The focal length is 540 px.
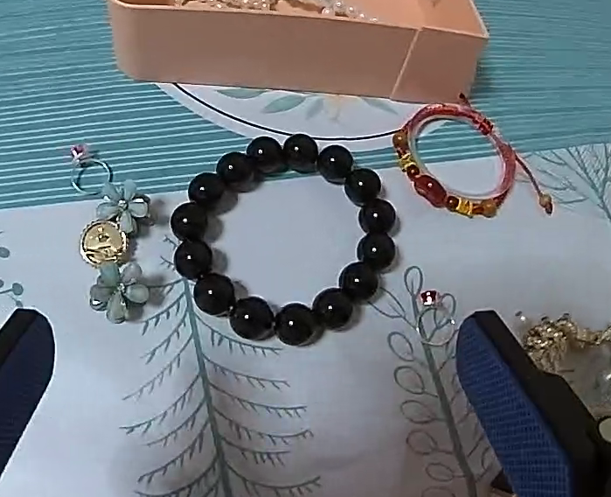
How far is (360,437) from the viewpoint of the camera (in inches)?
7.29

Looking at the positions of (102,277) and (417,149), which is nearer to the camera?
(102,277)

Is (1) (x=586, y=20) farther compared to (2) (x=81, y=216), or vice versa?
(1) (x=586, y=20)

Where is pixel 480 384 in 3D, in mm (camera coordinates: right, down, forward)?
(36, 29, 105)

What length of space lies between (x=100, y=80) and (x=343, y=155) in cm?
12.3

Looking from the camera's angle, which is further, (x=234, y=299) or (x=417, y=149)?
(x=417, y=149)

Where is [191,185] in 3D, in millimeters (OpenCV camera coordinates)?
(-45, -25, 207)

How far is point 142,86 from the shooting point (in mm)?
239

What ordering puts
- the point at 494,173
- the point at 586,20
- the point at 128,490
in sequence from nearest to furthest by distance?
the point at 128,490 < the point at 494,173 < the point at 586,20

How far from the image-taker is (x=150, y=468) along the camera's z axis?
0.547 feet

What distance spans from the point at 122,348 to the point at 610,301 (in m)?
0.217

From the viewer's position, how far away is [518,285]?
0.739 ft

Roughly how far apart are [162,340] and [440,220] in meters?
0.128

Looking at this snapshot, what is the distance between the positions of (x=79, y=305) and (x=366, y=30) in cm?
16.6

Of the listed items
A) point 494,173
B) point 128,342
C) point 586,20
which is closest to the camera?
point 128,342

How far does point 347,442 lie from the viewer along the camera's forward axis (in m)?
0.183

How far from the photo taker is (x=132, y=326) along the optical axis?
188 millimetres

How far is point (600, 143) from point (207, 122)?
22.4 cm

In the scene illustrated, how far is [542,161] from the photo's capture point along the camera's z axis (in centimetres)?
26.2

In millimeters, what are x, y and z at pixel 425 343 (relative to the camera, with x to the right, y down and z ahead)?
(47, 38, 206)

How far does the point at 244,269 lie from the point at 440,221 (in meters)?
0.089

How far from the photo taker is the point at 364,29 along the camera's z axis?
0.221m

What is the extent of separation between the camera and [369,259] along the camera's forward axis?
20.8 cm
